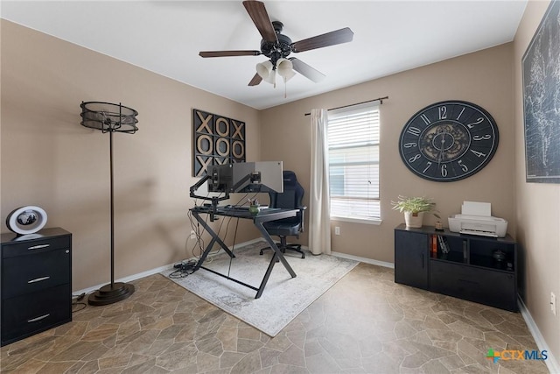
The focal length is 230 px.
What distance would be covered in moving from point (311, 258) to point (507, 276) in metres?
2.08

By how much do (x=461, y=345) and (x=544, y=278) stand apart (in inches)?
28.2

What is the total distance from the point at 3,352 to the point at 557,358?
11.5 ft

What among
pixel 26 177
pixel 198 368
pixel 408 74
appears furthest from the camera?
pixel 408 74

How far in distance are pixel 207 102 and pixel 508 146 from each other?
3763 millimetres

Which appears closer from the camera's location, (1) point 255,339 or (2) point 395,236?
(1) point 255,339

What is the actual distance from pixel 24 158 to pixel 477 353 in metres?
3.88

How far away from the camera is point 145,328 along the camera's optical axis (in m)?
1.82

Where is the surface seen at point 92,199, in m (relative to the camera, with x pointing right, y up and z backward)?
(-1.99, -0.13, -2.41)

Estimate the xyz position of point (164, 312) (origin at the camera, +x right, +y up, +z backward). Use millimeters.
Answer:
(-1041, -1124, -2037)

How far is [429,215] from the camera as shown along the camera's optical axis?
2.78 meters

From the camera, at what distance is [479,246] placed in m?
2.42

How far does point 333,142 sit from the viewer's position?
3559 mm

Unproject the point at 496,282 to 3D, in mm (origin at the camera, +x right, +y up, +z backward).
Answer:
(1930, -850, -2021)

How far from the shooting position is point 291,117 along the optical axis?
3.99 m

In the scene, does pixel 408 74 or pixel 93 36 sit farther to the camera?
pixel 408 74

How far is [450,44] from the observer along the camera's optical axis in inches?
92.3

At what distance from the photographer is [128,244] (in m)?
2.68

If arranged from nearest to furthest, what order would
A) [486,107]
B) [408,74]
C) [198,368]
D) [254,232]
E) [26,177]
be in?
[198,368] → [26,177] → [486,107] → [408,74] → [254,232]

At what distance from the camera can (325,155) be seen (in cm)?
347

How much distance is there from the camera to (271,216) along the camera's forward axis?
90.6 inches

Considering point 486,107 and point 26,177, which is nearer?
point 26,177

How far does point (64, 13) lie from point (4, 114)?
998mm
